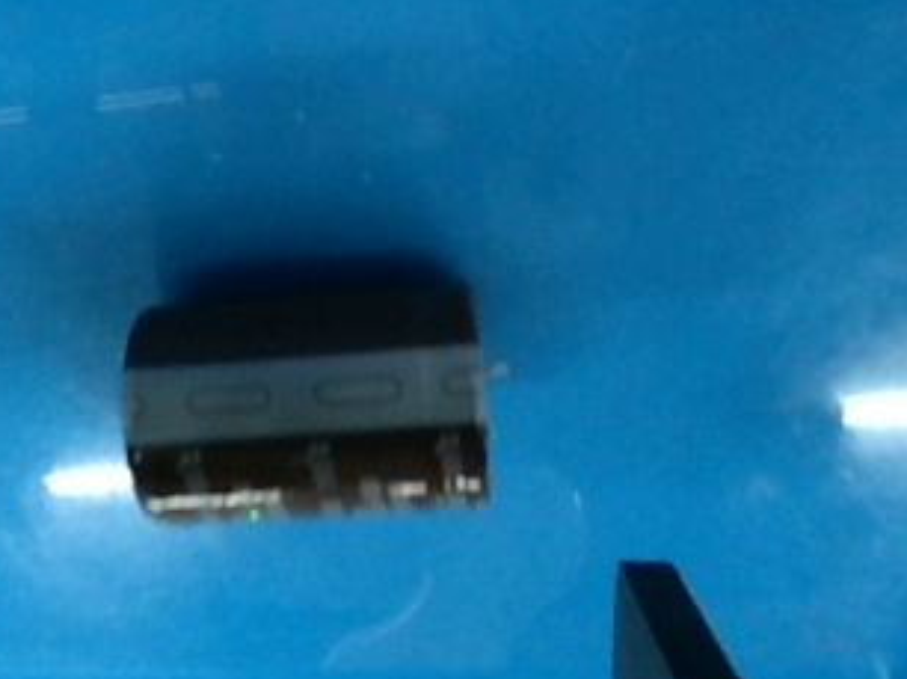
Width of the capacitor @ (306, 413) please. No need to be exact.

3 centimeters

